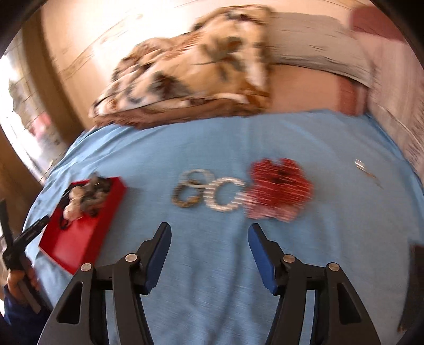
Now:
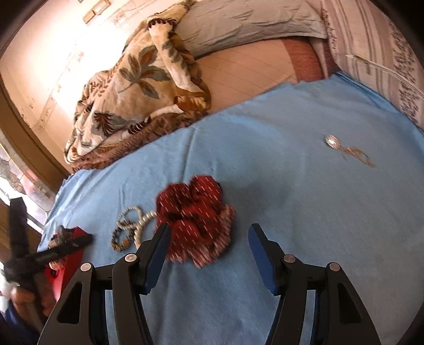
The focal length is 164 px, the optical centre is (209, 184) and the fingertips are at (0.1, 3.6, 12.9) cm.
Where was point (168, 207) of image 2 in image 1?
[273, 173]
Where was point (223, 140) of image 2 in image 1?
[283, 138]
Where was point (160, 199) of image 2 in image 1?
[260, 167]
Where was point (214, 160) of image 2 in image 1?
[276, 151]
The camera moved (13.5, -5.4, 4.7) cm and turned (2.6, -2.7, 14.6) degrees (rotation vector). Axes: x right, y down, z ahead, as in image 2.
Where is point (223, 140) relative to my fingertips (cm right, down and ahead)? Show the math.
Same point in image 1: (283, 138)
Lens distortion: too large to triangulate
Depth ~ 28.9 cm
Right of the camera ~ 2.6 cm
Down from the camera ~ -7.9 cm
Offset = (right, down, depth) - fingertips = (2.6, -7.9, 28.9) - (0.1, 3.6, 12.9) = (2.5, -11.5, 16.0) cm
Between the fingers? no
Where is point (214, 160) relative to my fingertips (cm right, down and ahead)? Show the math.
Same point in image 1: (276, 151)
Lens distortion: too large to triangulate
Depth ~ 26.4 cm
Right of the camera = (x - centre x) * depth / focal length = (214 - 209) * 26.4 / 164 = 0.8 cm
Down from the camera = (y - centre y) * depth / focal length = (160 - 184) * 26.4 / 164 = -3.9 cm
Offset = (right, down, depth) - fingertips = (0.8, -3.9, 26.4) - (0.1, 3.6, 12.9) = (0.7, -7.5, 13.5) cm
Between the fingers? no
